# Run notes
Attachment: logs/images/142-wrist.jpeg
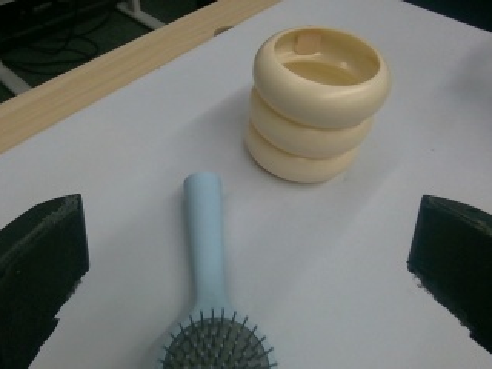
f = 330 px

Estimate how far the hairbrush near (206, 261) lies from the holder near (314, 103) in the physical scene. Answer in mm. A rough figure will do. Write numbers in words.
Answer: One hundred thirty-two millimetres.
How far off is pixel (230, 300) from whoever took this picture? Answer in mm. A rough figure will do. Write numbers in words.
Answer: Two hundred thirty-two millimetres.
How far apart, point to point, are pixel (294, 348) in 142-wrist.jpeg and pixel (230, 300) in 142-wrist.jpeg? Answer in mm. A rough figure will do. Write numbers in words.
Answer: Fifty-two millimetres.
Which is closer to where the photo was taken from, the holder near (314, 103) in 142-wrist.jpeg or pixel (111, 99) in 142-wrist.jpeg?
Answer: The holder near (314, 103) in 142-wrist.jpeg.
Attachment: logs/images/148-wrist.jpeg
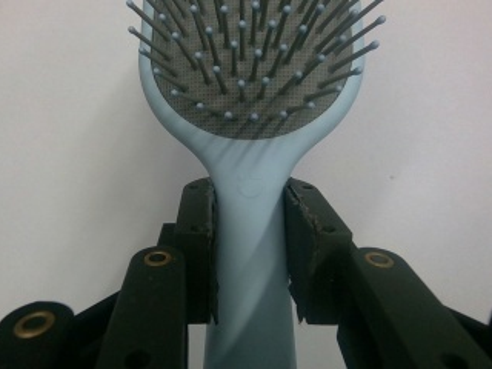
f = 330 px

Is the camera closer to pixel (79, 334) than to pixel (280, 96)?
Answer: Yes.
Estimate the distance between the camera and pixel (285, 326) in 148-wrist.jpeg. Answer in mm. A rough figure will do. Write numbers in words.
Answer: Ninety-one millimetres.
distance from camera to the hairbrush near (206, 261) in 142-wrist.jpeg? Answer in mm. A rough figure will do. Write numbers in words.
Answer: Two hundred thirty-two millimetres.
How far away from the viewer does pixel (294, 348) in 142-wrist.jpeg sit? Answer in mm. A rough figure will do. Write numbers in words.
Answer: Two hundred twenty-one millimetres.
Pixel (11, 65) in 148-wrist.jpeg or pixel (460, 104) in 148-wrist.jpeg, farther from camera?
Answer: Pixel (11, 65) in 148-wrist.jpeg.
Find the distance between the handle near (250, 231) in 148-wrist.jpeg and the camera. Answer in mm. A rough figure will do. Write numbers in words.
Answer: Ninety-three millimetres.
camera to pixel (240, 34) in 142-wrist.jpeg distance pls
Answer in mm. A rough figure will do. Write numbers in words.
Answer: Four hundred forty-four millimetres.
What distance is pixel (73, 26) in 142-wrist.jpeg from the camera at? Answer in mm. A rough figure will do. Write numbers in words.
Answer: One thousand six hundred fifty millimetres.
